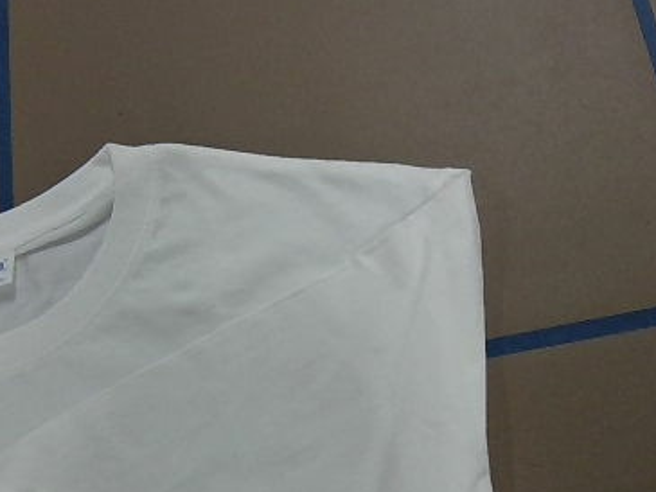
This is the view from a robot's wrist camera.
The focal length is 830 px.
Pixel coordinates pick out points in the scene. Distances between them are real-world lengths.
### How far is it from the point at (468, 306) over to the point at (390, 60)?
16 cm

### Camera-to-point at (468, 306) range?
44 cm

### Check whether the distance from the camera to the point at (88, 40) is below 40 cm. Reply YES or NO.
NO

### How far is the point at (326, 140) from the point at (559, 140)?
14 cm

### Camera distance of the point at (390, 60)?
50 cm

